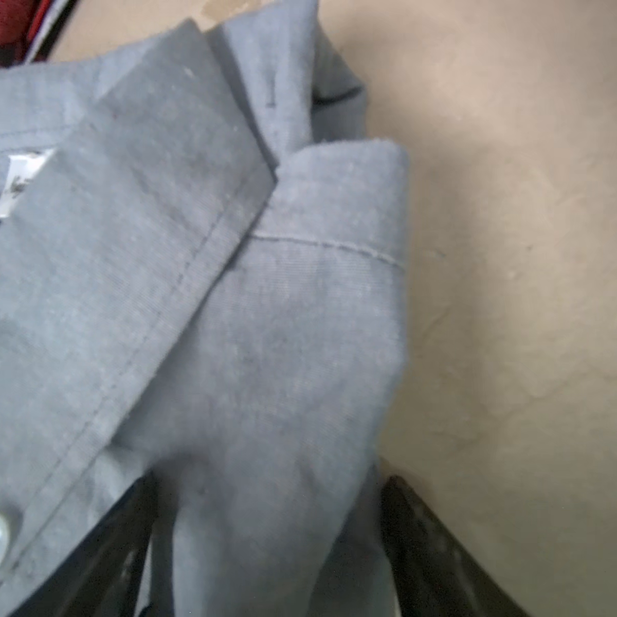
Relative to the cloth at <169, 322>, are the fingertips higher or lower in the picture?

lower

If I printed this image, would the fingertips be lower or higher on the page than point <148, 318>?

lower

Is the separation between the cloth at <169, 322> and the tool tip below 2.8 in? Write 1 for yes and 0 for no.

1

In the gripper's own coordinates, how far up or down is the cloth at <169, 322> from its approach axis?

1.7 in up

